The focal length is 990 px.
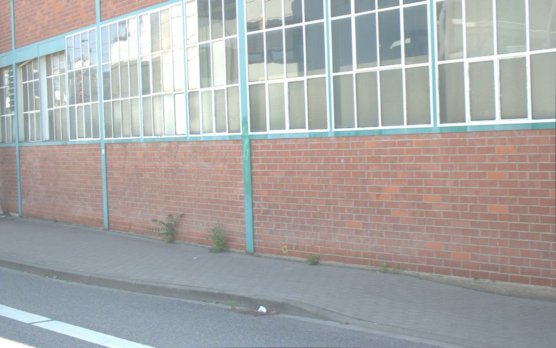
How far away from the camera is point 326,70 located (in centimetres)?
1279

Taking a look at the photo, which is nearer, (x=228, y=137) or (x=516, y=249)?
(x=516, y=249)

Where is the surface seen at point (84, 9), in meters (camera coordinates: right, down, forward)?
(-3.50, -2.92, 18.09)

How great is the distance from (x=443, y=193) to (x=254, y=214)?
335cm

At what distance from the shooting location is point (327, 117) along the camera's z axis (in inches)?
507

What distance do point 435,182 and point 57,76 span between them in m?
11.4

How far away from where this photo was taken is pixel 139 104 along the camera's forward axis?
52.8 ft

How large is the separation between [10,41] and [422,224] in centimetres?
1425

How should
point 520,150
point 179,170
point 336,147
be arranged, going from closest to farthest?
point 520,150
point 336,147
point 179,170

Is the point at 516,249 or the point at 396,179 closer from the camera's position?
the point at 516,249

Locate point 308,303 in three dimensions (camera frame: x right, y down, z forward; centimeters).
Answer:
(31, 129, 974)

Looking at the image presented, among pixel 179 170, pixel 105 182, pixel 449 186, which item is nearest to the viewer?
pixel 449 186

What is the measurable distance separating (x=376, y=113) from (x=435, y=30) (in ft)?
6.33

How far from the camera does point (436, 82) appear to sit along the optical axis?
10.3 m

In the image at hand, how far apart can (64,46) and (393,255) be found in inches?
404

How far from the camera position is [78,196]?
18850 millimetres

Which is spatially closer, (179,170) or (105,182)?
(179,170)

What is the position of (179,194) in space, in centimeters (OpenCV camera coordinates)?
(-145, 36, 1495)

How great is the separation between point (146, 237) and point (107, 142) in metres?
2.35

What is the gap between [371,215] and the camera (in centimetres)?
1124

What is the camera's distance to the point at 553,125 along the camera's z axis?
919 centimetres

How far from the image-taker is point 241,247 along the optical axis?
526 inches

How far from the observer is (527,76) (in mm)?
9777
